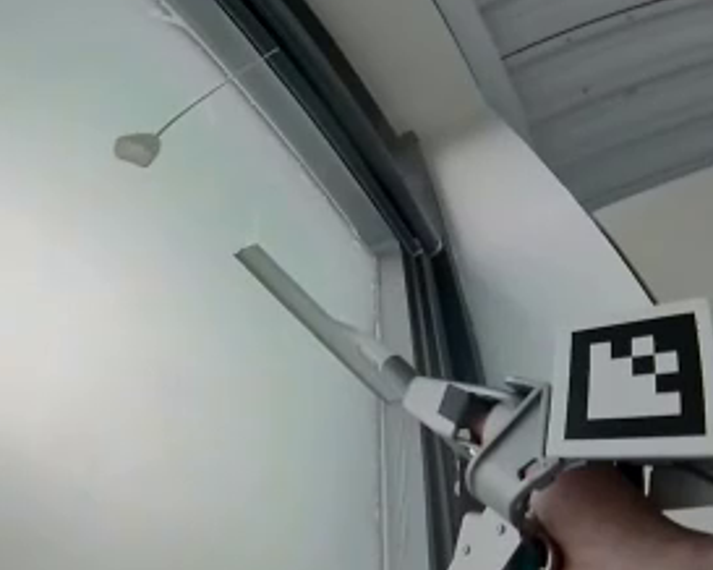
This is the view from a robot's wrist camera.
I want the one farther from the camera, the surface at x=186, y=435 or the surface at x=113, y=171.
The surface at x=113, y=171.

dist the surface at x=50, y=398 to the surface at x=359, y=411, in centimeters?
~30.6 cm.

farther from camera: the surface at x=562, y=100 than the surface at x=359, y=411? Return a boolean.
True

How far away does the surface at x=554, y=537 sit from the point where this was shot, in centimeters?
~12.8 cm.

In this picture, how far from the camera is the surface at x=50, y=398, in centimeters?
~15.5 cm.

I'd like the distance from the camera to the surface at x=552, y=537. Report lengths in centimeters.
~12.9 cm.

